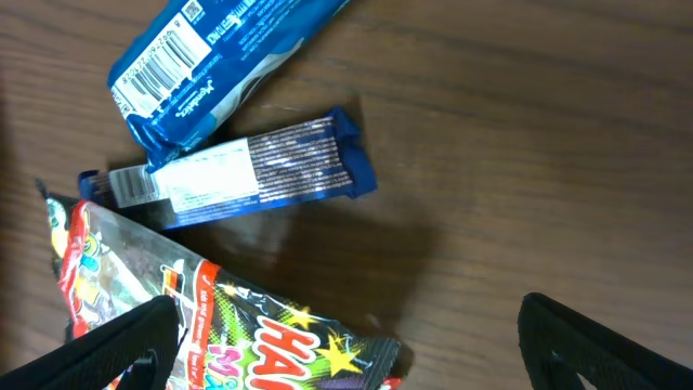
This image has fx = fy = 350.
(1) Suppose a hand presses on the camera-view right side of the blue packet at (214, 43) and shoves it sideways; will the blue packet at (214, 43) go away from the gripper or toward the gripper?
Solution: away from the gripper
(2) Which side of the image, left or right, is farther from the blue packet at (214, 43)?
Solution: right
